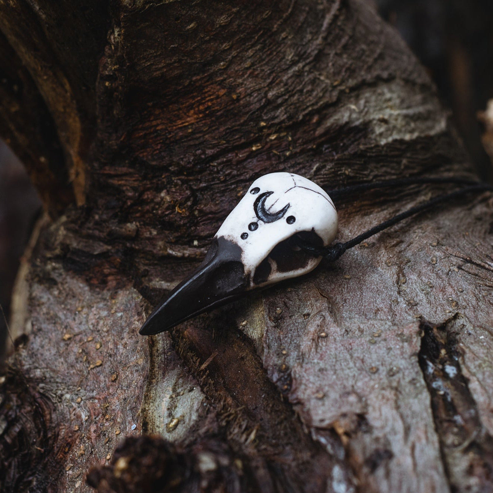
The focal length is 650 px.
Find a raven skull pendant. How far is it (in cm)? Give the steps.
Position in the image: (253, 248)
Endpoints: (141, 333), (323, 190)
Size in pixels = √((323 − 141)² + (333 − 190)²) = 231 px
Physical size ≈ 5.0 cm
Distance = focal length × physical size / size in pixels = 650 × 5.0 / 231 = 14.1 cm
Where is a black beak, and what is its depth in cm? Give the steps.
Position in the image: (202, 288)
Endpoints: (143, 334), (242, 252)
Size in pixels = √((242 − 143)² + (334 − 252)²) = 129 px
Physical size ≈ 2.8 cm
Distance = focal length × physical size / size in pixels = 650 × 2.8 / 129 = 14.1 cm
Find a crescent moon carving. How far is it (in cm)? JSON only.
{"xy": [264, 212], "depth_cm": 14.2}
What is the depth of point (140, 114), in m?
0.161
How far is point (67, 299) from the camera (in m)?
0.169
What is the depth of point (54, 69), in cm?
16.7
